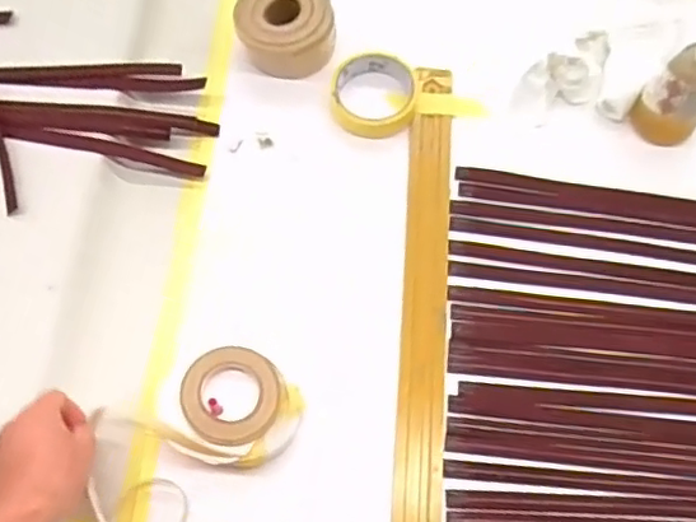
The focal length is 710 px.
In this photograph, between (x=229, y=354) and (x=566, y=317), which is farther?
(x=566, y=317)

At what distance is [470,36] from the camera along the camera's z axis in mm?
790

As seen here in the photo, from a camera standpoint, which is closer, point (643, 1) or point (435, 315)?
point (435, 315)

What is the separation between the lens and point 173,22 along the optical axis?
77.7 cm

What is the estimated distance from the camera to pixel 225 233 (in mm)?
706

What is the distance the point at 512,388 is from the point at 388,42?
392 millimetres

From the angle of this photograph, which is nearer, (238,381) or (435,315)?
(238,381)

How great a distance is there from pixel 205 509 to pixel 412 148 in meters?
0.393

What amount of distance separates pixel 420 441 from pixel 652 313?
10.96 inches

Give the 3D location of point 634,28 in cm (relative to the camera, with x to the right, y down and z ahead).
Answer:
(31.0, -25.2, 77.2)

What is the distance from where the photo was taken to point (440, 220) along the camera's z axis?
697mm

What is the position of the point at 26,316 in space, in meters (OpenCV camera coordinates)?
(-0.287, 0.049, 0.638)

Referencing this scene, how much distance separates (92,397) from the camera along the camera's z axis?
0.632 metres

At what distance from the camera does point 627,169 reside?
29.28 inches

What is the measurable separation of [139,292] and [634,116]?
530 millimetres

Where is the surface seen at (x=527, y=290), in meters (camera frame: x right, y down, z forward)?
(0.176, 0.029, 0.702)

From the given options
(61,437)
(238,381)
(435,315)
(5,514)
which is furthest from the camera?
(435,315)

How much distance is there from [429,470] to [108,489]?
26.9cm

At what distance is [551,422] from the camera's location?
0.647m

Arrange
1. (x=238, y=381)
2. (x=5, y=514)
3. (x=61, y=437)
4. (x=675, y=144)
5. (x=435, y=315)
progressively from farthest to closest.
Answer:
(x=675, y=144)
(x=435, y=315)
(x=238, y=381)
(x=61, y=437)
(x=5, y=514)

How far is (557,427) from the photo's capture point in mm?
647

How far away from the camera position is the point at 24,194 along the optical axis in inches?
26.59

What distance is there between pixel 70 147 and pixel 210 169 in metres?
0.133
